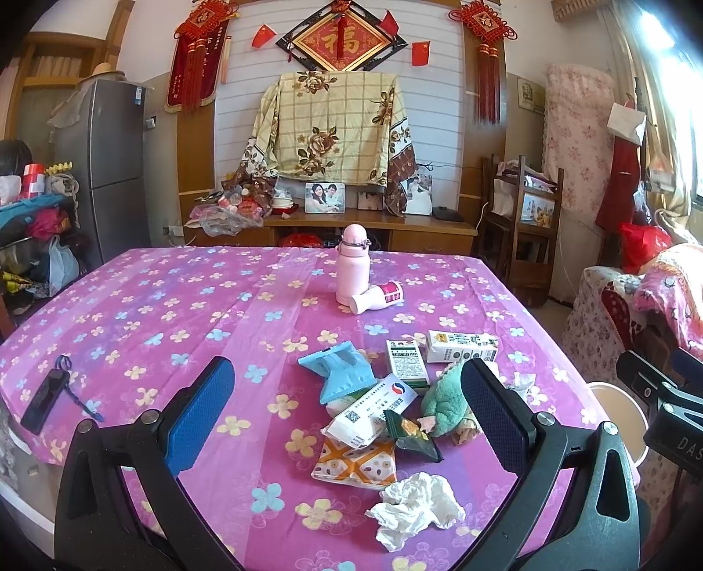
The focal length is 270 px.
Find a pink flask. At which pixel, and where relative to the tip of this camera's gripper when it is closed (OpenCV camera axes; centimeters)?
[354, 264], offset (1.3, -8.0, 39.9)

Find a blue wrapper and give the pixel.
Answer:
(341, 374)

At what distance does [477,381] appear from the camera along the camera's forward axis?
0.10 meters

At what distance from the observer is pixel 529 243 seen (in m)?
1.47

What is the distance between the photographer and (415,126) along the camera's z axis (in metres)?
1.54

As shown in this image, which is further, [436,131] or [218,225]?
[436,131]

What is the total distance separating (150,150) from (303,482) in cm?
242.0

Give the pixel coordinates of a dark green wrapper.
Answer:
[411, 433]

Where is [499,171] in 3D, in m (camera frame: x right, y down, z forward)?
(0.975, -0.746, 1.427)

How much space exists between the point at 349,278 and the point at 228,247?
0.58 meters

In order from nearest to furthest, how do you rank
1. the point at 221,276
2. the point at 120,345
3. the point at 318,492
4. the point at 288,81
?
the point at 318,492 < the point at 120,345 < the point at 221,276 < the point at 288,81

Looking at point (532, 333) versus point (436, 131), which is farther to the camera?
point (436, 131)

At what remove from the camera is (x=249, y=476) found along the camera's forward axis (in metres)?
0.23

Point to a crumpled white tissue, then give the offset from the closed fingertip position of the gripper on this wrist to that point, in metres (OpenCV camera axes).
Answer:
(415, 505), offset (0.062, 0.164, 0.051)

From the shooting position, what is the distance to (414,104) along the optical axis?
1.47 meters

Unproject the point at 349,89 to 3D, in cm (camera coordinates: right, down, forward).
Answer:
(0.9, -120.5, 133.3)

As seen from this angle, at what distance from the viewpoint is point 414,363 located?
0.38 m

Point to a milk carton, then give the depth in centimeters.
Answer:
[462,347], 39.0 centimeters

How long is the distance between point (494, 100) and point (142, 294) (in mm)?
2232

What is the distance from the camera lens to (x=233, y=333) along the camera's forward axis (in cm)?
46.3

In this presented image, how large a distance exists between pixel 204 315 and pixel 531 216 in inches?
67.08

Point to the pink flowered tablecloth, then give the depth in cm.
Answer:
(176, 308), 52.6 cm

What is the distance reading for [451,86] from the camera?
1.39m
